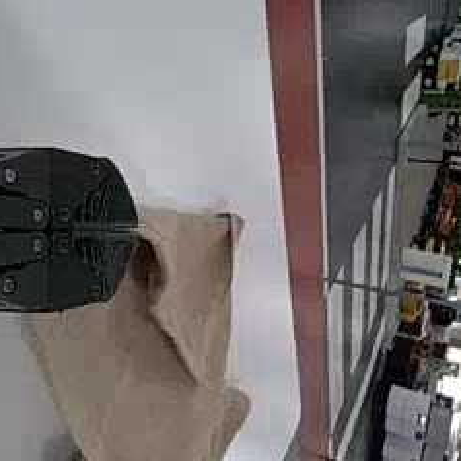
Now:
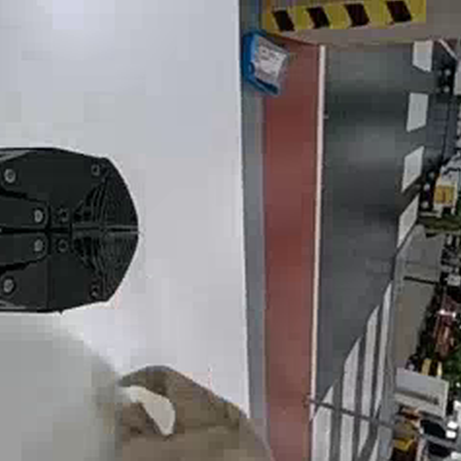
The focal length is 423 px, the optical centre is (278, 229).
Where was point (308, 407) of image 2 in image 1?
[322, 285]
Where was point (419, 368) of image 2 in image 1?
[423, 247]
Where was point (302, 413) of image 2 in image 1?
[317, 293]
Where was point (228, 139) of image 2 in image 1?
out of view
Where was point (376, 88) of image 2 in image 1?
out of view
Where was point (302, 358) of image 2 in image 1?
[313, 242]
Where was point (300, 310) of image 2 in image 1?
[308, 194]
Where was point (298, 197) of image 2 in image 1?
[299, 74]
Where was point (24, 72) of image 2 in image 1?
out of view
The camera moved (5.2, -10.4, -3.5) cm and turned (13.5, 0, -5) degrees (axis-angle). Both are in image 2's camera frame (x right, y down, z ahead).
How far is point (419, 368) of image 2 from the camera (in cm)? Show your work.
In image 1: (423, 247)
Lens distortion: small
Corrected for the turn = (423, 247) rotated by (-13.5, 0, 5) degrees = (423, 363)
Disparity in y = 363 - 368 = -5 px, too small to triangulate
Depth ≈ 903.9 cm
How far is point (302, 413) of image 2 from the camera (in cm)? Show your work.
In image 1: (317, 293)
Lens distortion: small
Corrected for the turn = (317, 293) rotated by (-13.5, 0, 5) degrees = (309, 404)
Disparity in y = 404 - 413 = -9 px, too small to triangulate
Depth ≈ 357.1 cm
